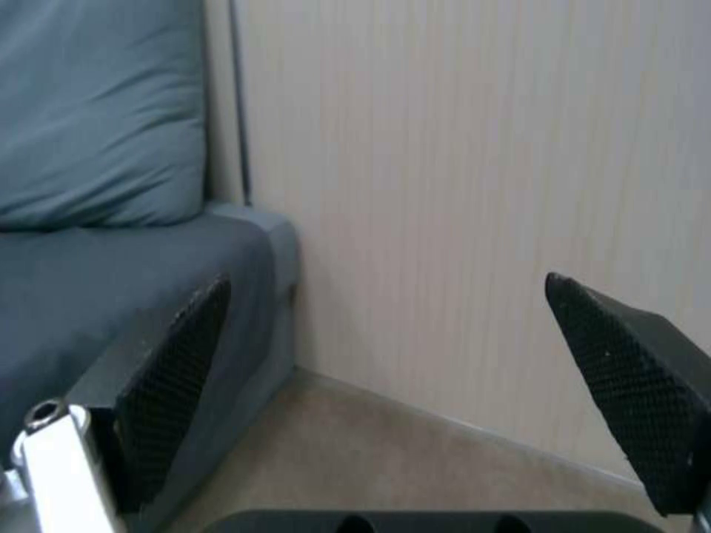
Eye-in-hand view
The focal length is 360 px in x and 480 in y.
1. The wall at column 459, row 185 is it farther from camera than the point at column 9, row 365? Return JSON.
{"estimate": true}
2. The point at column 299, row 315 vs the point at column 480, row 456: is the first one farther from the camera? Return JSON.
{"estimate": true}
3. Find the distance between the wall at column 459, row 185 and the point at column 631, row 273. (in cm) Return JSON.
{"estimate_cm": 26.1}
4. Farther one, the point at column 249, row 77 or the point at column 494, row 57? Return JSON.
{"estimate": "point at column 249, row 77"}
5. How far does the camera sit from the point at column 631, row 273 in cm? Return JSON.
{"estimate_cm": 51.4}
